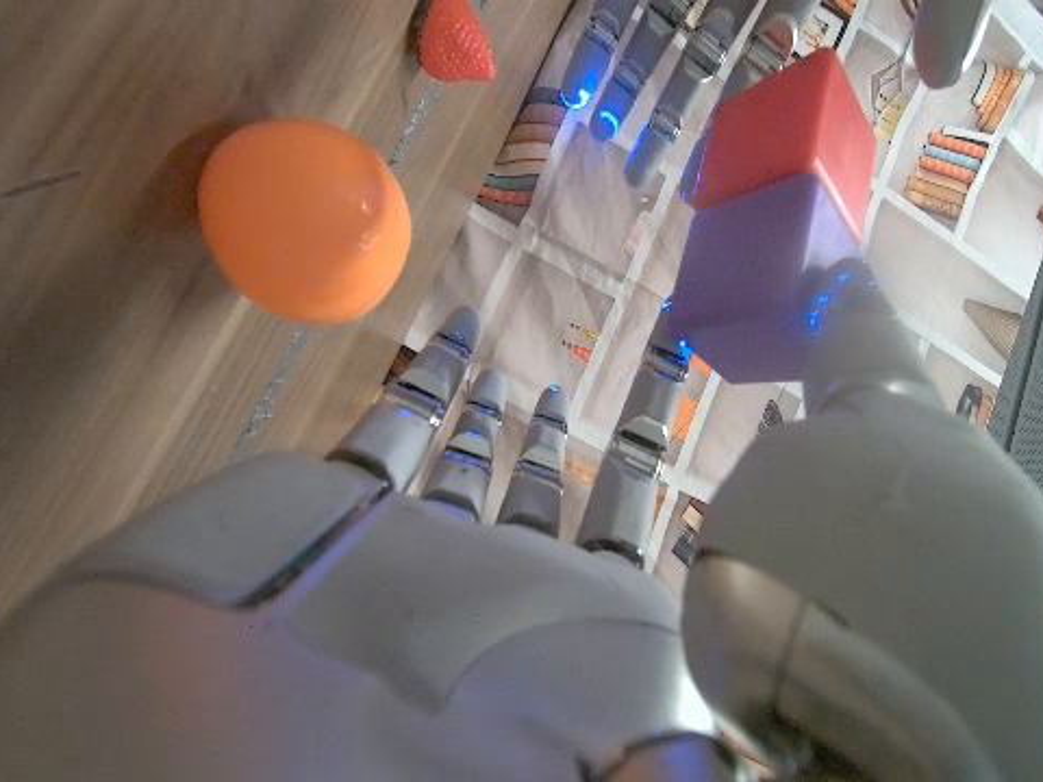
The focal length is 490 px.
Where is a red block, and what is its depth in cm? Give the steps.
Location: (789, 129)
Endpoints: (715, 118), (875, 150)
Apparent size = √((875 − 715)² + (150 − 118)²) = 163 px
Real size ≈ 4.8 cm
Distance = focal length × real size ÷ apparent size = 490 × 4.8 ÷ 163 = 14.4 cm
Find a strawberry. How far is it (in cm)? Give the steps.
Location: (457, 53)
Endpoints: (420, 41), (487, 41)
Apparent size = 487 − 420 = 67 px
Real size ≈ 3.8 cm
Distance = focal length × real size ÷ apparent size = 490 × 3.8 ÷ 67 = 27.8 cm
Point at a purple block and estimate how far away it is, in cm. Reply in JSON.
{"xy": [765, 240], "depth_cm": 12.5}
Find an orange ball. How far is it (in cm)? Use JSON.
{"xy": [303, 198], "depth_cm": 17.2}
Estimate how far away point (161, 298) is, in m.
0.191
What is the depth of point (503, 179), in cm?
62.5
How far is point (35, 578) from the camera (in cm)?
19.2
